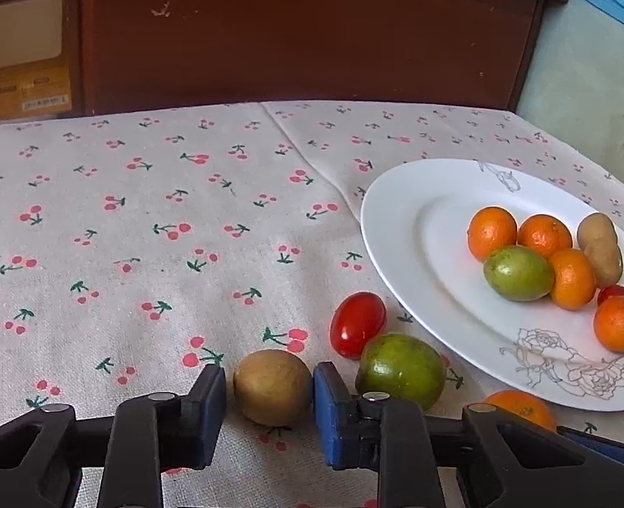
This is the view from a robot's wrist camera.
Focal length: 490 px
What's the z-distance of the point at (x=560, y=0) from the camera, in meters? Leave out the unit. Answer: 0.415
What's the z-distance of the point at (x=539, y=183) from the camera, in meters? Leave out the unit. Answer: 0.320
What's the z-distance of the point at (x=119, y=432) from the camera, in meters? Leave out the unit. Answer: 0.081
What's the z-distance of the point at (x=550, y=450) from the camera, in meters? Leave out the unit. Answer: 0.076
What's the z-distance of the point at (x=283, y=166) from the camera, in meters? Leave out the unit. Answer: 0.301
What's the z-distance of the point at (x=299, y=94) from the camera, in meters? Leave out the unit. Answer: 0.407
